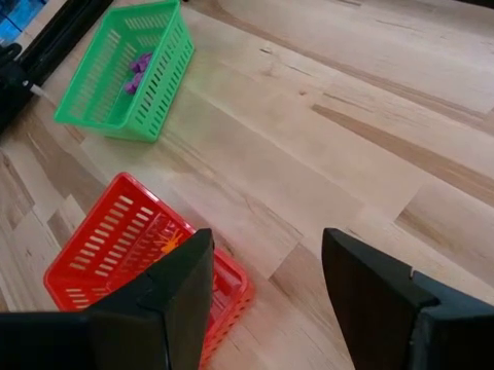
Looking at the wrist camera feed, what's the up/down separation between the green basket at (142,29) and the gripper's pointing line (meters)? Format: JSON Use signs: + is down.
Answer:
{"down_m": -0.089}
Is the red basket at (130,231) left or right of the gripper, and by how much (meters)? Format: JSON Use signs: + is right.
Answer:
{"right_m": -0.113}
How much do the fingers need to go left or right to get in line with the green basket at (142,29) (meters)? Format: JSON Use signs: + is right.
Answer:
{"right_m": -0.125}
How far is the red basket at (130,231) from me, looking through this camera (meters)? Format: JSON
Answer:
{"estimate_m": 0.305}
If the hand keeps moving straight where it points, how far until the fingertips are level with the green basket at (142,29) (meters)? Format: JSON
Answer:
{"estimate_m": 0.326}
